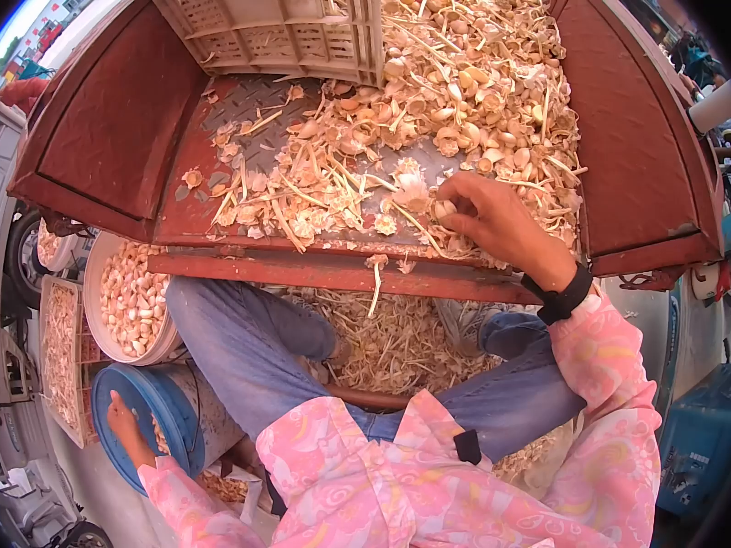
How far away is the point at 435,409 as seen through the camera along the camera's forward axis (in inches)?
13.89

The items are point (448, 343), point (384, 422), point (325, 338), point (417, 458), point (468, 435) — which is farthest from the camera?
point (448, 343)

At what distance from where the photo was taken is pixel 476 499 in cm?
16.5

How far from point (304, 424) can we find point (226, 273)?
22.2 centimetres

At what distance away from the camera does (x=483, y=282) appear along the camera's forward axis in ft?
1.077

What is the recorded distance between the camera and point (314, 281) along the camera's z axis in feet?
1.034

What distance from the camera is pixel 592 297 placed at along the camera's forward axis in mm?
200

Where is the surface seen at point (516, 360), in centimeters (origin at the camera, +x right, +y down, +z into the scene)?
(21.5, 11.9, 34.1)

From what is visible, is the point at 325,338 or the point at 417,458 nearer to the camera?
the point at 417,458

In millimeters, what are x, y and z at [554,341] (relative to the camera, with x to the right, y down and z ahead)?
(216, 74, 258)

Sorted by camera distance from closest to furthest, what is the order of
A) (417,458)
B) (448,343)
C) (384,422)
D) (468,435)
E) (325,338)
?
(417,458) < (468,435) < (384,422) < (325,338) < (448,343)

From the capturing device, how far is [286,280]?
313 mm

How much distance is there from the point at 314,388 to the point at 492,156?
1.332 ft

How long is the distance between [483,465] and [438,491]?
164mm

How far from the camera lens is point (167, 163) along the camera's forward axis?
0.300m

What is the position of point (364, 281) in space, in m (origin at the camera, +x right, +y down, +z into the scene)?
(-0.001, 0.008, 0.319)

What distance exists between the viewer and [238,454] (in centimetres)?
59.5

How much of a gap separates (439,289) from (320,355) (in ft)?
1.135

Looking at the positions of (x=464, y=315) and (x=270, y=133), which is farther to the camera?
(x=464, y=315)

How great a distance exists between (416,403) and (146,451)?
1.364 ft

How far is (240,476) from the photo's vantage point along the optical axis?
1.696ft

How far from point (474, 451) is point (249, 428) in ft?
1.054
